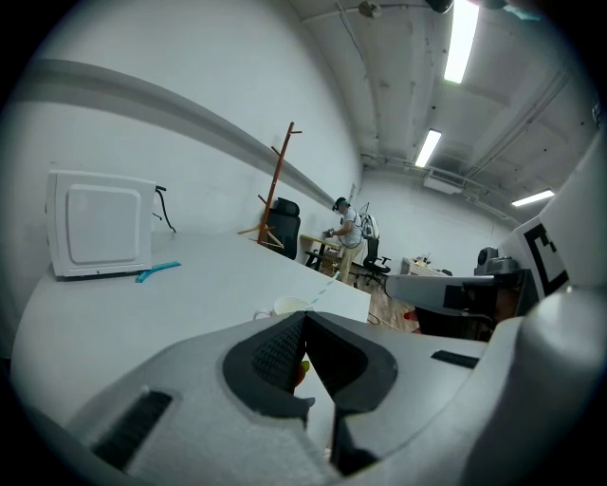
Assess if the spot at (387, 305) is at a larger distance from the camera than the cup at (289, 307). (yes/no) yes
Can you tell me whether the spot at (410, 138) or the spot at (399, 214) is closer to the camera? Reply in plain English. That's the spot at (410, 138).
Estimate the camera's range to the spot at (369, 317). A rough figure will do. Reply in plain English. 1.7 metres.
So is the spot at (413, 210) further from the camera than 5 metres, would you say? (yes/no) no
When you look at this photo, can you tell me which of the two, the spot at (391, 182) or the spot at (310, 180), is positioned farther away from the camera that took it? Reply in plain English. The spot at (391, 182) lies farther out.
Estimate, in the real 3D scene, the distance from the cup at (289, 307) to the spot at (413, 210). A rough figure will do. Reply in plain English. ~4.8 metres
